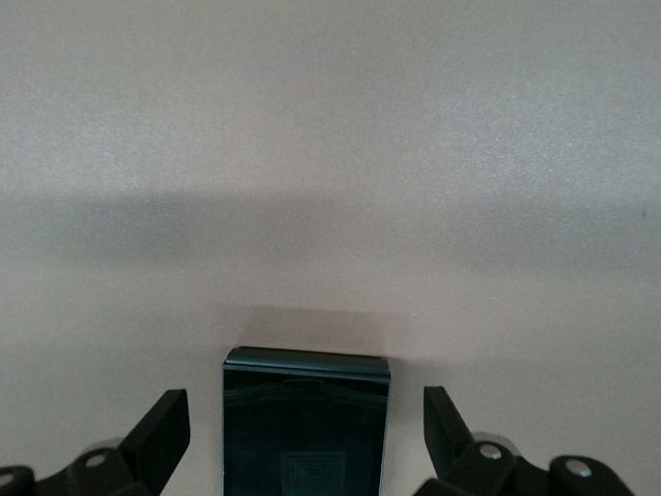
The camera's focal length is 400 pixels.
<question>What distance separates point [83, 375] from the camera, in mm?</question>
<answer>Roughly 189 mm</answer>
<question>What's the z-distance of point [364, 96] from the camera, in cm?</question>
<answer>Roughly 16.2 cm</answer>
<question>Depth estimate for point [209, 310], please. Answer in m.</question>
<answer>Roughly 0.180 m</answer>
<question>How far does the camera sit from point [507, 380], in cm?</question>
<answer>Roughly 17.7 cm</answer>
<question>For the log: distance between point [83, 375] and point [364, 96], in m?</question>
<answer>Roughly 0.182 m</answer>
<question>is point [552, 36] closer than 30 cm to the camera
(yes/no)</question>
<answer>Yes</answer>
